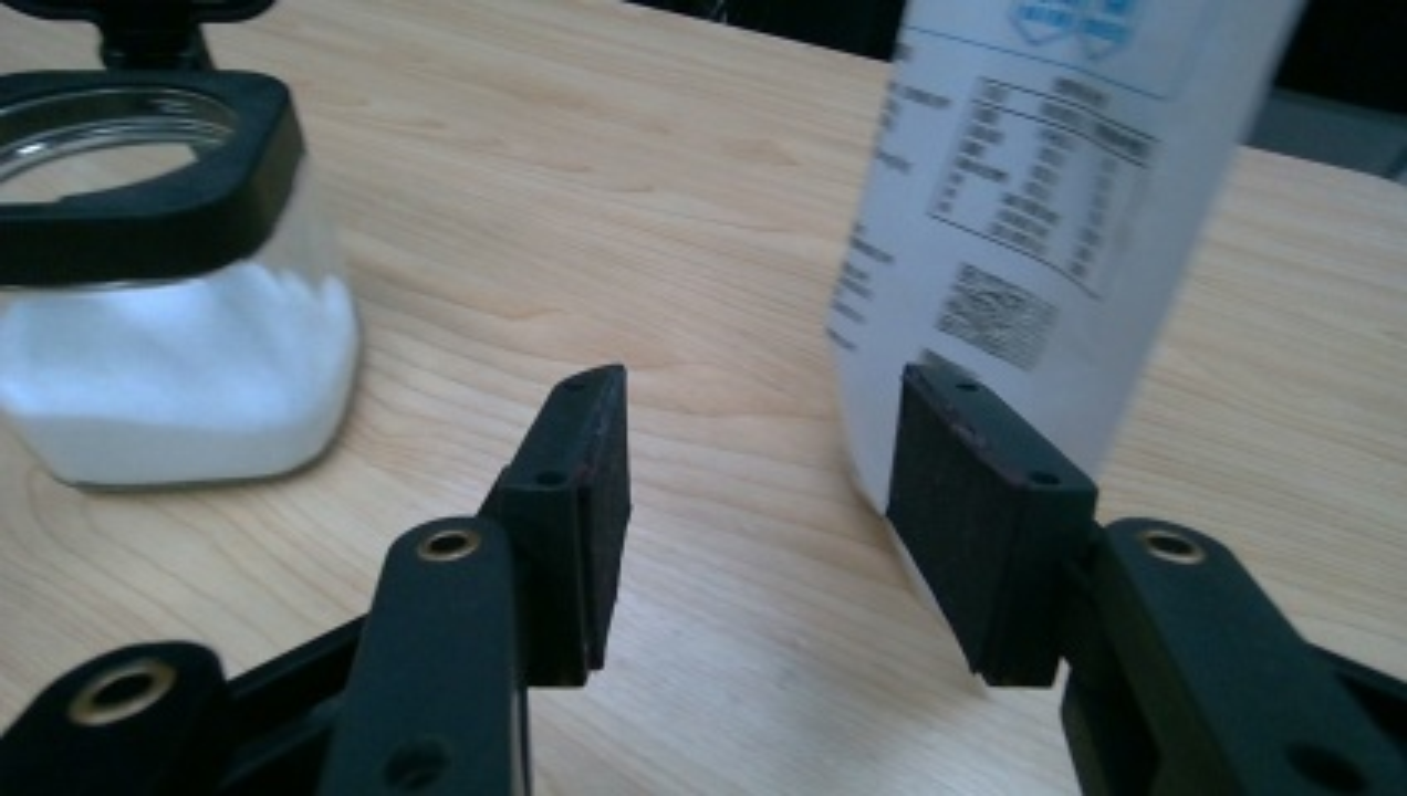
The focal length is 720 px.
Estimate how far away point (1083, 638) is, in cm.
7.1
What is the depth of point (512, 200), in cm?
30.7
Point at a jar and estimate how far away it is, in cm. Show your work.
Position in the image: (177, 310)
Opposite edges: (179, 74), (179, 482)
Apparent span = 482 − 74 = 408 px
Physical span ≈ 10.1 cm
Depth = focal length × physical span ÷ apparent span = 720 × 10.1 ÷ 408 = 17.8 cm
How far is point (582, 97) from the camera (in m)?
0.392
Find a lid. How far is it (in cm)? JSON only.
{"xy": [154, 230], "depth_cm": 13.7}
